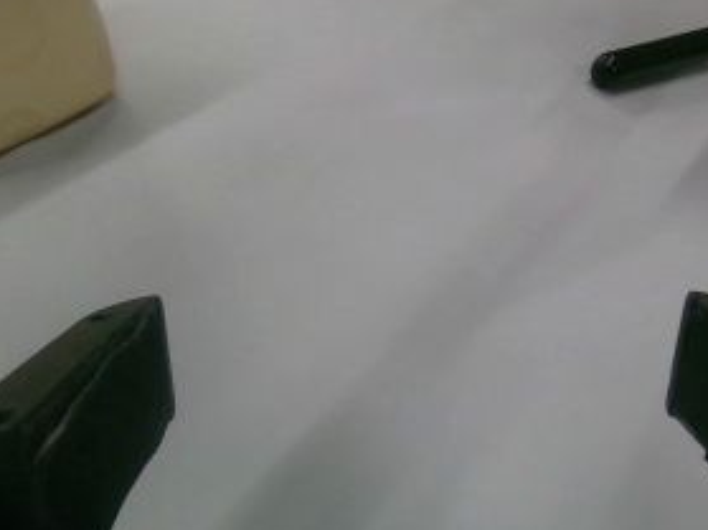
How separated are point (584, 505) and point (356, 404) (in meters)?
0.068

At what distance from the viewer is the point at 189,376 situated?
0.160 meters

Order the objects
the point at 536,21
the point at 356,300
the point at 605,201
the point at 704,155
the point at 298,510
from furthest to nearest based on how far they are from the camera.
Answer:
the point at 536,21
the point at 704,155
the point at 605,201
the point at 356,300
the point at 298,510

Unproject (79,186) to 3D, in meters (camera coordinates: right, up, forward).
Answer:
(-0.099, 0.028, 0.202)

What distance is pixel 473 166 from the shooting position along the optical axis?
0.739 feet

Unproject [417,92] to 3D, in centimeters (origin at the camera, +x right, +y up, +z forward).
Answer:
(2.9, 7.8, 25.2)

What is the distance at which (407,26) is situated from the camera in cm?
28.4

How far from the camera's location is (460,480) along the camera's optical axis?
0.148 metres

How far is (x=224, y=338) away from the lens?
169 millimetres

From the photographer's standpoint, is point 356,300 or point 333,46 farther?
point 333,46

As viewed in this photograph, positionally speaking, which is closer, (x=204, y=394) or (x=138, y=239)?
(x=204, y=394)

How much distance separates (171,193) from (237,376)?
0.258ft

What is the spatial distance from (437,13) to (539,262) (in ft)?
0.544

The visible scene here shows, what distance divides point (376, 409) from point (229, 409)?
42mm

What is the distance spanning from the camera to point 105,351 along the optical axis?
7.5 cm

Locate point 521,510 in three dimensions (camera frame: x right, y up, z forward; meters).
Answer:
(0.045, -0.066, 0.144)

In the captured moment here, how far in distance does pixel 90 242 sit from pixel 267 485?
0.103m

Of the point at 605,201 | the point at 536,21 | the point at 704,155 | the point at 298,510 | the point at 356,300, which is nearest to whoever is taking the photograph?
the point at 298,510

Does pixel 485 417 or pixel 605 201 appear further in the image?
pixel 605 201

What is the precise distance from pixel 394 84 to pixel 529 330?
13.4 centimetres

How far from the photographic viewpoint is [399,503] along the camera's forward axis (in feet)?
0.469

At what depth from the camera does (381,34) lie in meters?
0.278

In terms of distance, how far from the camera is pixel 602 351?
0.176 meters
